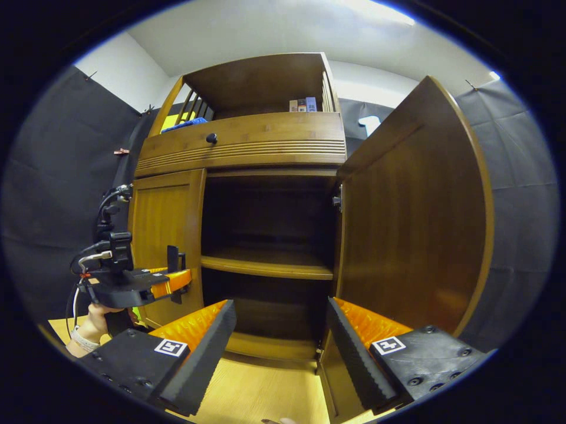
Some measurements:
Query: which is deeper the spot at [348, 228] or the spot at [362, 200]
Result: spot at [348, 228]
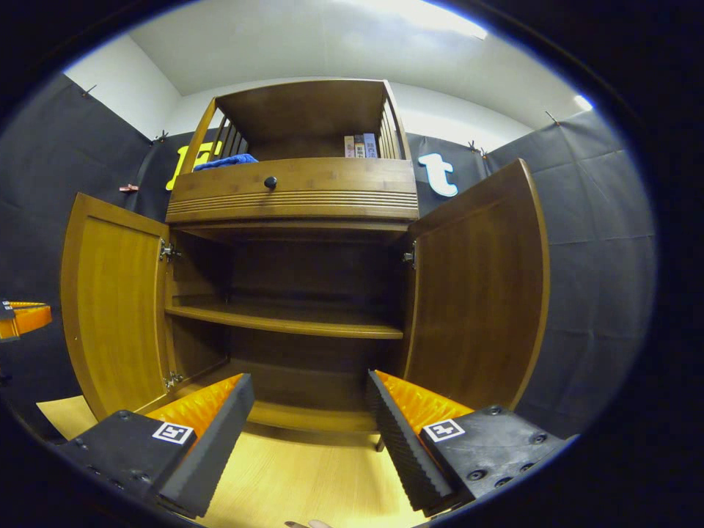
Query: which is deeper the spot at [345, 147] or the spot at [486, 346]
Result: spot at [345, 147]
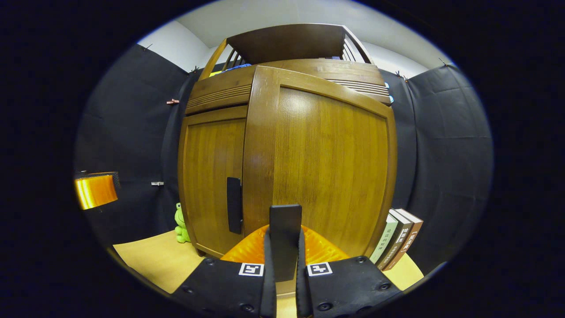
Query: which is deeper the spot at [275, 240] or the spot at [206, 172]
Result: spot at [206, 172]
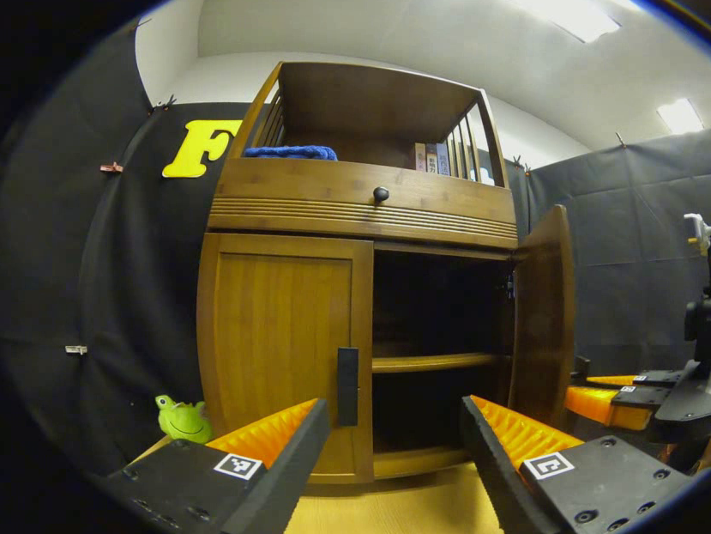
Query: which is deeper the spot at [624, 239] or the spot at [331, 159]
Result: spot at [624, 239]
